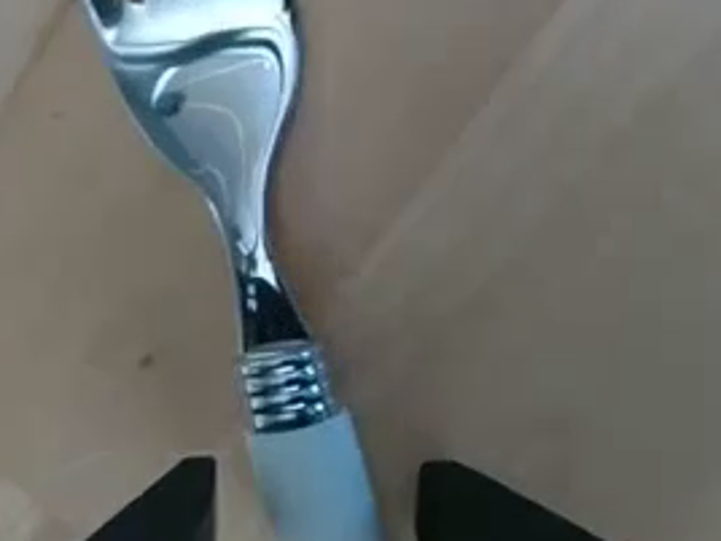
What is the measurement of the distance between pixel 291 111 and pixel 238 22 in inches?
0.44

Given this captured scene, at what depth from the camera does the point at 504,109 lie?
0.098 metres

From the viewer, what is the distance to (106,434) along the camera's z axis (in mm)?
110

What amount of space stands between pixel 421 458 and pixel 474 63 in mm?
46

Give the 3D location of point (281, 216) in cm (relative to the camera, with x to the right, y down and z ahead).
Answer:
(-1.0, -0.6, 10.3)

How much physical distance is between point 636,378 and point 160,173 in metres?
0.059

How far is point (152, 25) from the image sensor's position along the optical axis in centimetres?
9.8

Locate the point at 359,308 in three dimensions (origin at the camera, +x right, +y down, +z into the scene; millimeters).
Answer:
(-1, 5, 103)

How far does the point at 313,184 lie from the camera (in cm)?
10.2

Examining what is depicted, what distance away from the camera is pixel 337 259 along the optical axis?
10.3 cm

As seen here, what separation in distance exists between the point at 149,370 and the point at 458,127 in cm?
4.7

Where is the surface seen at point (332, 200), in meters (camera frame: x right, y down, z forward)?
(-0.004, -0.008, 0.102)

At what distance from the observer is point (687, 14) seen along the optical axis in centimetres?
9.4

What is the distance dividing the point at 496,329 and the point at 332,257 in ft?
0.067

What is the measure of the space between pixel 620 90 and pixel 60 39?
0.063 meters

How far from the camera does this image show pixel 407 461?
10.6 cm

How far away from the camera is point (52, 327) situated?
10.8cm

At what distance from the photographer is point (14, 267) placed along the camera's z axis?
108mm
